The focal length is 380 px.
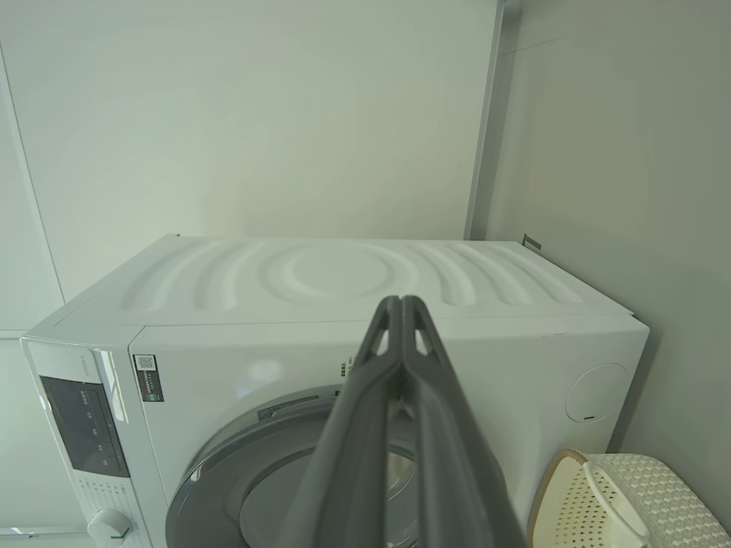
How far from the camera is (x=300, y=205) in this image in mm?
1072

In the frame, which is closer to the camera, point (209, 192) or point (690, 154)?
point (690, 154)

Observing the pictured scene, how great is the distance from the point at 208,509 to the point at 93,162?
0.921m

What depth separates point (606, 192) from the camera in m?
0.670

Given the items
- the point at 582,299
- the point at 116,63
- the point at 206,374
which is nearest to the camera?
the point at 206,374

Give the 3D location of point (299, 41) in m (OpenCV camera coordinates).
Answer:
(-0.160, -0.571, 0.963)

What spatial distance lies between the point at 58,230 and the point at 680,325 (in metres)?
1.409

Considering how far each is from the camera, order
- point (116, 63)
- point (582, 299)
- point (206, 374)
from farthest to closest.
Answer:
point (116, 63), point (582, 299), point (206, 374)

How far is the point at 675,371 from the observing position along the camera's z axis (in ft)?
1.609

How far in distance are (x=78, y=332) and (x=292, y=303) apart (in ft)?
0.920

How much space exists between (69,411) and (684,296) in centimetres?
88.9

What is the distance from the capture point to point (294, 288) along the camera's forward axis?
0.605 metres

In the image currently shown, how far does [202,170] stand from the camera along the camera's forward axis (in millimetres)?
1022

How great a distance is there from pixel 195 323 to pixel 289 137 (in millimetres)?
663

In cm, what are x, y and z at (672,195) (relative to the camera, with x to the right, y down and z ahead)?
(45.6, -11.7, 52.6)

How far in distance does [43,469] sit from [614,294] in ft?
5.179

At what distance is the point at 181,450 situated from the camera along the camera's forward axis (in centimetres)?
51.0

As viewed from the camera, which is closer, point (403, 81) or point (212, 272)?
point (212, 272)

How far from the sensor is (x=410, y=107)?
1.017 meters

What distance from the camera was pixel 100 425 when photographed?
52.6 centimetres

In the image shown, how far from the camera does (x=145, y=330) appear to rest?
1.645 feet

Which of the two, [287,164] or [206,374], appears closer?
[206,374]

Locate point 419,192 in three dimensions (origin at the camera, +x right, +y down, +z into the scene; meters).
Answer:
(0.155, -0.231, 1.079)
